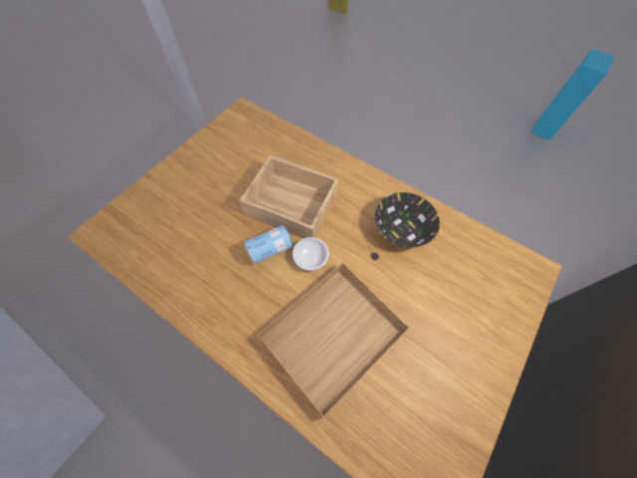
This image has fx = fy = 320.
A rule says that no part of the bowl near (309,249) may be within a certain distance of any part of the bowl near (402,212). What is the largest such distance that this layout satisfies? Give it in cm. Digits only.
14.6
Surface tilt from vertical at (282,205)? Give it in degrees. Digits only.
90
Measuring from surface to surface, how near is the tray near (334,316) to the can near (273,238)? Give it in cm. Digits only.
13.2
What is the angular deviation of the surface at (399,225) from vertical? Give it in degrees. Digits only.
90
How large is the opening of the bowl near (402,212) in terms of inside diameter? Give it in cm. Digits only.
17.7
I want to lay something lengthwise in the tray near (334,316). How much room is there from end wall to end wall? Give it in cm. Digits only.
27.8
